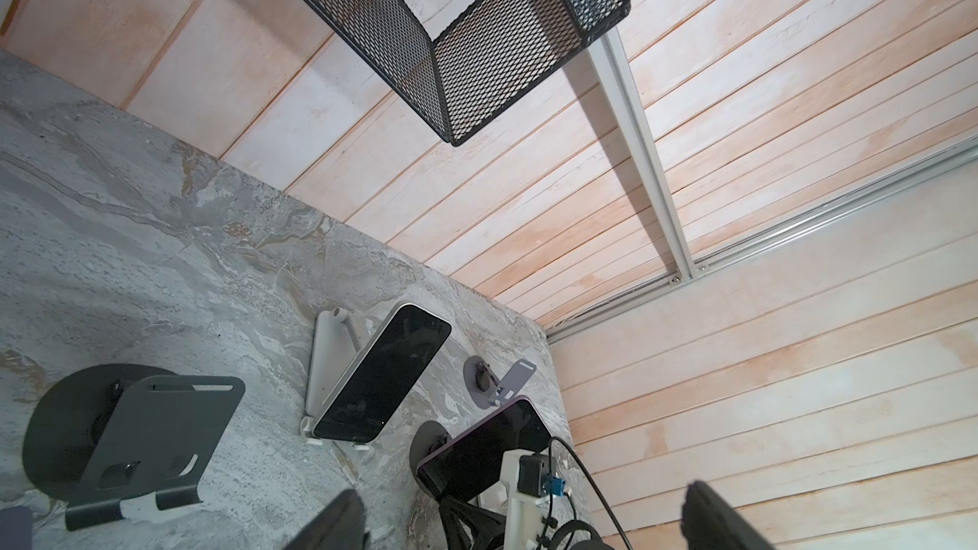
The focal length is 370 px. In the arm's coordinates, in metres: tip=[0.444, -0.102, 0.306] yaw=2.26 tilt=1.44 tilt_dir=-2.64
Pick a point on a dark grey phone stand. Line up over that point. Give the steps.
Dark grey phone stand: pixel (124, 432)
Going straight down, the gripper lands: below the picture
Error right in the picture ≈ -0.053 m
Error up in the picture ≈ 0.074 m
Picture right, in the arm's axes = (cos(yaw), sin(yaw)) = (cos(2.26), sin(2.26)) = (-0.636, 0.772)
Picture up, in the arm's axes = (-sin(yaw), cos(yaw)) = (-0.772, -0.636)
Move = error right × picture right + error up × picture up = -0.053 × (-0.636, 0.772) + 0.074 × (-0.772, -0.636) = (-0.023, -0.088) m
Target = tip + move = (0.444, -0.102) + (-0.023, -0.088) = (0.421, -0.190) m
Length of the move = √((-0.023)² + (-0.088)²) = 0.091 m
Already lined up (within 0.02 m)? 0.091 ≥ 0.02, so no
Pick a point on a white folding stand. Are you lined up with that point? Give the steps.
White folding stand: pixel (339, 337)
Going straight down, the gripper lands: below the picture
Error right in the picture ≈ 0.050 m
Error up in the picture ≈ 0.251 m
Picture right, in the arm's axes = (cos(yaw), sin(yaw)) = (cos(2.26), sin(2.26)) = (-0.636, 0.772)
Picture up, in the arm's axes = (-sin(yaw), cos(yaw)) = (-0.772, -0.636)
Move = error right × picture right + error up × picture up = 0.050 × (-0.636, 0.772) + 0.251 × (-0.772, -0.636) = (-0.226, -0.121) m
Target = tip + move = (0.444, -0.102) + (-0.226, -0.121) = (0.218, -0.223) m
Length of the move = √((-0.226)² + (-0.121)²) = 0.256 m
Lined up (within 0.02 m)? 0.256 ≥ 0.02, so no
